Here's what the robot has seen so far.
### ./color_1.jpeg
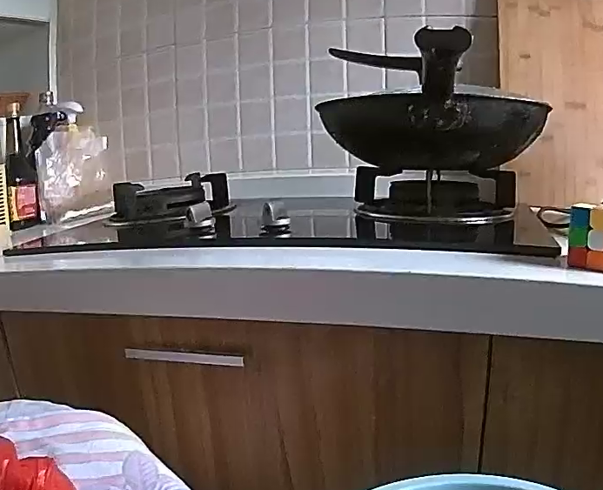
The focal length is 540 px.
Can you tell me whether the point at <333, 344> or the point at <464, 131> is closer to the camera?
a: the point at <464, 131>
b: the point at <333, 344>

b: the point at <333, 344>

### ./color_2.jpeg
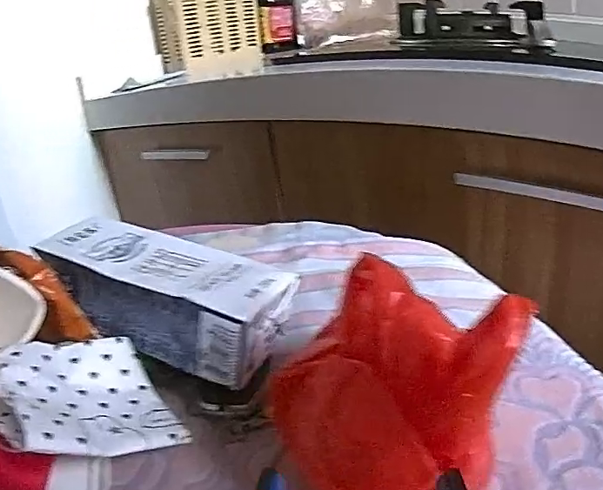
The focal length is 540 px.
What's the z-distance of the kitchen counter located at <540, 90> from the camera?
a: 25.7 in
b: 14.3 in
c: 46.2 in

b: 14.3 in

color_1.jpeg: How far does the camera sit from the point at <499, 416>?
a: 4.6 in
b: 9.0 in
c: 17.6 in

c: 17.6 in

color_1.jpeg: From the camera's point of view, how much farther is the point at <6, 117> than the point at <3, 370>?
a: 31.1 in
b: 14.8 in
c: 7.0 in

b: 14.8 in

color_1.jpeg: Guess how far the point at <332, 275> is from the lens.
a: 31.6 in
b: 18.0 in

b: 18.0 in

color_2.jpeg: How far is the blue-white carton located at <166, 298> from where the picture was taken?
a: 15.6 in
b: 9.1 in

b: 9.1 in

